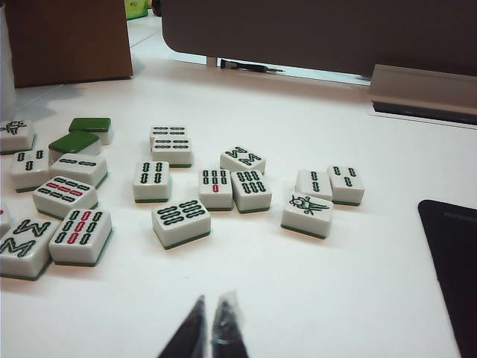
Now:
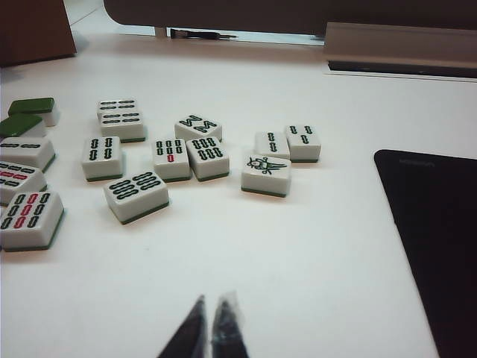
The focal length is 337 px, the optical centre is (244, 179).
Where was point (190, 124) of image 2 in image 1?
[235, 156]
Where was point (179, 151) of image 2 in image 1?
[224, 182]
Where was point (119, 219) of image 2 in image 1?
[163, 244]
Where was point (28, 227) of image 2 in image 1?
[80, 243]
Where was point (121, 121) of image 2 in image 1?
[171, 147]
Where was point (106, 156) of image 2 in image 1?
[155, 181]
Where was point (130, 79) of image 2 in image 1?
[180, 105]
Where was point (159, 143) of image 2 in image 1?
[205, 172]
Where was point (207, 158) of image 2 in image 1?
[250, 192]
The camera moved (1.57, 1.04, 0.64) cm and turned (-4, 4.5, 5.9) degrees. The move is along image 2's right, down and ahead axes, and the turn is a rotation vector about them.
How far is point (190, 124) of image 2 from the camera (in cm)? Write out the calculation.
Match in image 1: (235, 156)
Lens distortion: small
Without the rotation = (235, 156) rotated by (4, -4.5, -5.9) degrees = (205, 134)
Parallax in x = 205 - 190 = 15 px
Pixels from centre = 205 - 244 = -39 px
Depth = (focal length × move right - pixels from centre × move ahead) / parallax = (337 × 1.57 - (-39) × 0.64) / 15 = (529.09 - (-24.96)) / 15 = 554.05 / 15 = 36.9 cm
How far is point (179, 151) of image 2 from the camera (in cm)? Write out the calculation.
Match in image 1: (224, 182)
Lens distortion: small
Without the rotation = (224, 182) rotated by (4, -4.5, -5.9) degrees = (196, 162)
Parallax in x = 196 - 179 = 17 px
Pixels from centre = 196 - 244 = -48 px
Depth = (focal length × move right - pixels from centre × move ahead) / parallax = (337 × 1.57 - (-48) × 0.64) / 17 = (529.09 - (-30.72)) / 17 = 559.81 / 17 = 32.9 cm
